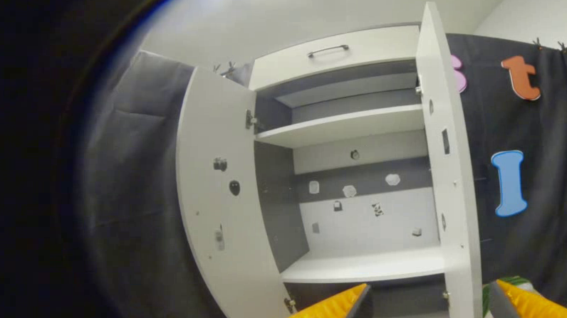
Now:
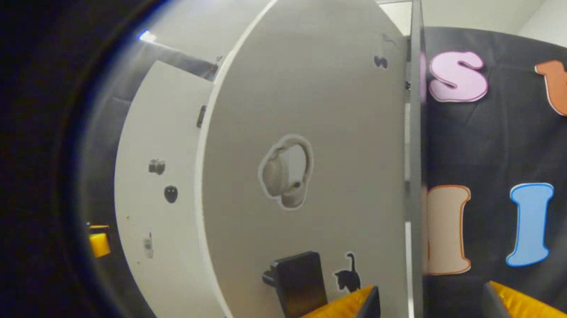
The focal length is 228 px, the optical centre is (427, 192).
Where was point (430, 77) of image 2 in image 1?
hidden
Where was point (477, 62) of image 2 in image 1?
[457, 63]
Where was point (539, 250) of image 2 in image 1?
[519, 203]
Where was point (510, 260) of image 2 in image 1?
[498, 211]
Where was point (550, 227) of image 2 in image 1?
[524, 184]
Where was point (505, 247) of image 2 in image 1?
[493, 201]
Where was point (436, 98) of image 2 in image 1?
hidden
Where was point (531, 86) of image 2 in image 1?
[499, 78]
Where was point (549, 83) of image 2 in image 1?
[513, 74]
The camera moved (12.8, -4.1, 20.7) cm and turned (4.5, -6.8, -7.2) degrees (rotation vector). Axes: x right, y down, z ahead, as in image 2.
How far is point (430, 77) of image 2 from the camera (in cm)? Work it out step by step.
Same point in image 1: hidden, so can't triangulate
Depth ≈ 65.0 cm
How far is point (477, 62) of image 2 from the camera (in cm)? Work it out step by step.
Same point in image 1: (457, 63)
Lens distortion: too large to triangulate
Depth ≈ 65.5 cm
